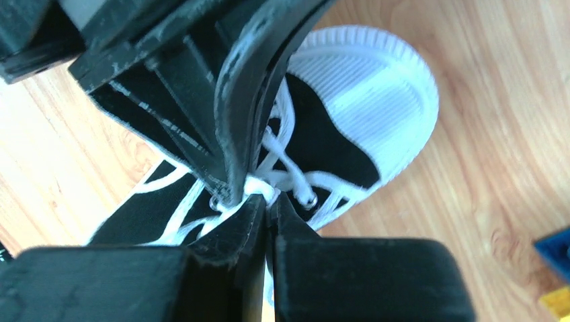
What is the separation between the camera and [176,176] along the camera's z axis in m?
0.149

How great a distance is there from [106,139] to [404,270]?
224 millimetres

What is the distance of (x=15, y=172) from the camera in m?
0.226

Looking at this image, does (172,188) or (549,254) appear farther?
(549,254)

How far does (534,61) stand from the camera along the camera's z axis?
15.3cm

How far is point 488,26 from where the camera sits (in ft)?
0.497

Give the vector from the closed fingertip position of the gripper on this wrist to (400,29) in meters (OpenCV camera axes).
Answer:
(0.072, -0.090, 0.009)

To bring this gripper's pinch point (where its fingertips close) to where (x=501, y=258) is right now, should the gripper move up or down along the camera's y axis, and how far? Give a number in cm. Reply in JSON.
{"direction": "down", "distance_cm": 4.7}

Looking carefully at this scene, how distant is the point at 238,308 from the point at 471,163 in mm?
167

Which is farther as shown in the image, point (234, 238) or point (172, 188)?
point (172, 188)

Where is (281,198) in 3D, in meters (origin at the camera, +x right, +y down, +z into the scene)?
(0.000, 0.017, 0.126)

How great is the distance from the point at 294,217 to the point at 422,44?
0.125 metres

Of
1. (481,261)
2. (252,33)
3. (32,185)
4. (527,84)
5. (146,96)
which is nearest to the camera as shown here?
(252,33)

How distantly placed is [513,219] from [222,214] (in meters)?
0.178

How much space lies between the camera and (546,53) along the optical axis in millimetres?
151

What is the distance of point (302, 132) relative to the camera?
0.142 meters

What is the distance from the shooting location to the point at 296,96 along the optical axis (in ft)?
0.452

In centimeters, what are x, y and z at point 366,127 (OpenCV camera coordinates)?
(3.9, -1.5, 13.3)

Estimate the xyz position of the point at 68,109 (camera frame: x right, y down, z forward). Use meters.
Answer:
(-0.152, -0.036, 0.203)

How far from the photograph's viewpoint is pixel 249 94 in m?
0.082

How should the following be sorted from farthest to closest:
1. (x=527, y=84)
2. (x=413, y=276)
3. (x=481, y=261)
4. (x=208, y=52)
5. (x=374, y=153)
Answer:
(x=481, y=261) → (x=527, y=84) → (x=374, y=153) → (x=208, y=52) → (x=413, y=276)

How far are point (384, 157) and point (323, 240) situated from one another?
112 millimetres

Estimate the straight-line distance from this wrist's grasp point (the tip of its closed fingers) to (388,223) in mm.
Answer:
91

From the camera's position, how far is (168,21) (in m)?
0.061

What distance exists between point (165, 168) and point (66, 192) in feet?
0.423

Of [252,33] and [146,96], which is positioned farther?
[146,96]

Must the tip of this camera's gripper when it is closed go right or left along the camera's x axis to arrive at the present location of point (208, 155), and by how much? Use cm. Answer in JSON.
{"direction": "left", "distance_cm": 2.3}
